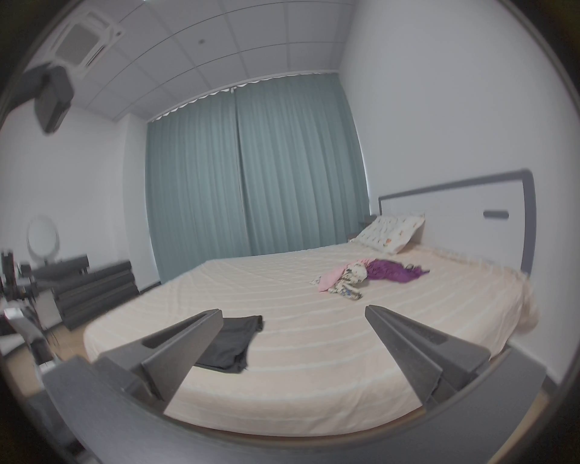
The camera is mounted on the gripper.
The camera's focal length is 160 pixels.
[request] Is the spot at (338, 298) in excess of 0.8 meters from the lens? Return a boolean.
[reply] False
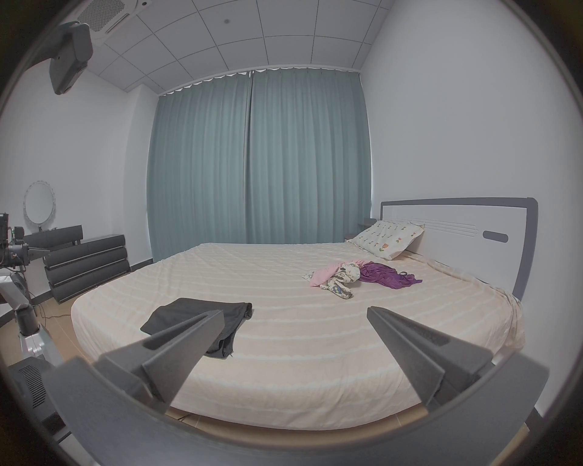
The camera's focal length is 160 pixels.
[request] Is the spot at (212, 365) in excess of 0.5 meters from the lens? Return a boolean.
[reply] False
